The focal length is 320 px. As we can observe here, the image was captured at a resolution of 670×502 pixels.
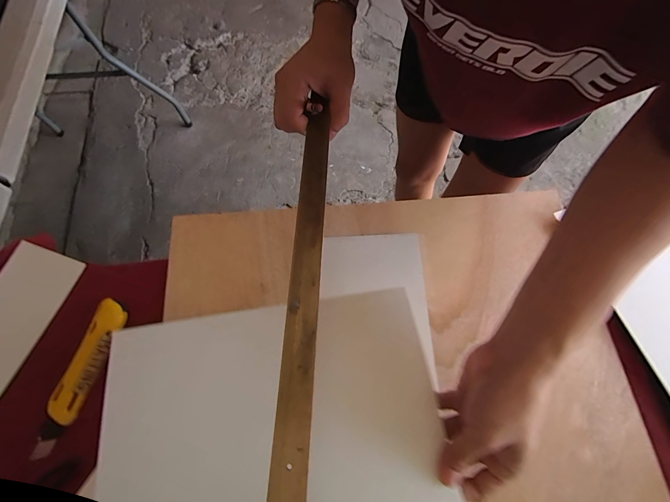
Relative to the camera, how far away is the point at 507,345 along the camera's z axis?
0.262 meters

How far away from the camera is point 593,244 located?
10.08 inches

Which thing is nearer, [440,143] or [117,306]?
[117,306]

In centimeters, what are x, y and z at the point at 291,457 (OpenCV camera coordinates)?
(-2.8, 13.3, 20.5)

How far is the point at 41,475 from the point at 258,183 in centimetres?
109.0

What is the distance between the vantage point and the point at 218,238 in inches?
15.95

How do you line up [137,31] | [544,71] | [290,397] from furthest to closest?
[137,31] > [544,71] > [290,397]

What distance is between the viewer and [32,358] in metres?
0.355

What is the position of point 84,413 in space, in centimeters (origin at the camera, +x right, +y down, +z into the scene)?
(-26.3, 17.1, 33.4)

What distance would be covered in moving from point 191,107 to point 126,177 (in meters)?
0.431

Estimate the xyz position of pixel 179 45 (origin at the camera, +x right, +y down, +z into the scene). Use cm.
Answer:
(-78.7, -103.6, 160.3)

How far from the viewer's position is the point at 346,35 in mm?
350

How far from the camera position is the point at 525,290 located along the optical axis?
0.927 feet

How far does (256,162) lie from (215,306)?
1.067 meters

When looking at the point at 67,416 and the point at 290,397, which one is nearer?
the point at 290,397

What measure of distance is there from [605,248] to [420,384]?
191 mm

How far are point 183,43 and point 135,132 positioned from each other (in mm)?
602

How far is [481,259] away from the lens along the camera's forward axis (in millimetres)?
398

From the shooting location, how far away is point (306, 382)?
0.736ft

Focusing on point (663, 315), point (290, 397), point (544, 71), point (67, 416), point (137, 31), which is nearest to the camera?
point (290, 397)

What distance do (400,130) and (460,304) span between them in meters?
0.435

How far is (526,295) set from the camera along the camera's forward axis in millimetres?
278
